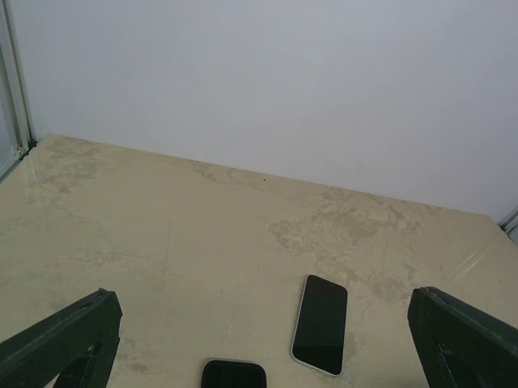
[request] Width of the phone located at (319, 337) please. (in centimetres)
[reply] About 7.0 cm.
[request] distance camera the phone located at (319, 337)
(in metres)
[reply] Roughly 0.435 m from the viewpoint.
